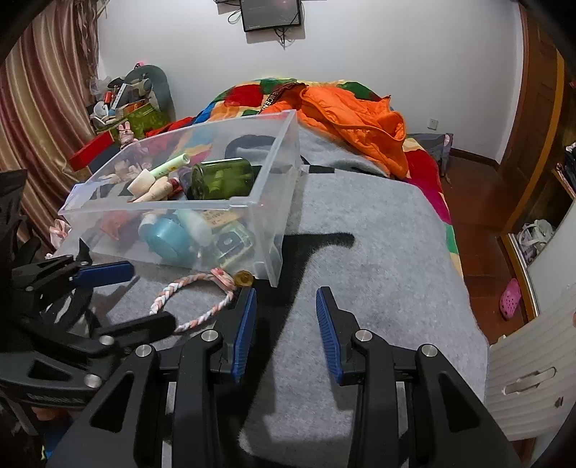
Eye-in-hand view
**What's the range from the camera to the grey felt blanket located at 378,252? No need to be exact.**
Looks like 16 centimeters.

**What's the range from the camera to the crumpled orange padded jacket located at 355,119? No need to be exact.**
Looks like 40 centimeters.

**What's the range from the camera to pixel 451,174? No need to be exact.**
Looks like 133 centimeters.

**What's the range from the camera to pixel 358,309? No need to be exact.**
Looks like 14 centimeters.

**What's the range from the camera to pixel 420,206? No need to be exact.**
Looks like 21 centimeters.

**What's the range from the camera to pixel 174,327? No need to be exact.**
Looks like 12 centimeters.

**Estimate the camera's range to pixel 232,249. No need to be exact.**
Maybe 14 centimeters.

